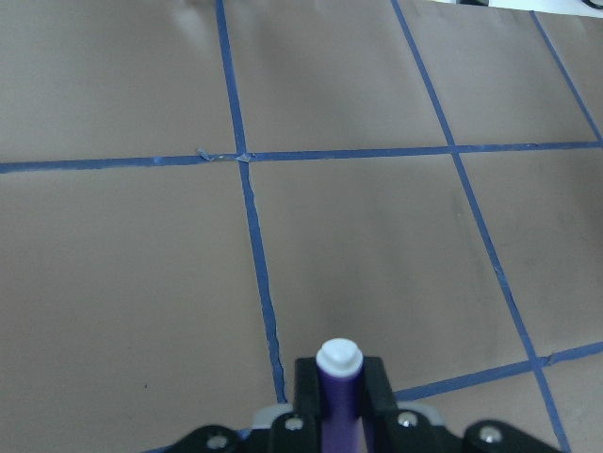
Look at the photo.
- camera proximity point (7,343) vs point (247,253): point (7,343)
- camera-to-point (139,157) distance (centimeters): 39.3
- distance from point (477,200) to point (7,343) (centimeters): 44.8
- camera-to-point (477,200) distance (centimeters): 47.7
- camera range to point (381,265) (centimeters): 41.3
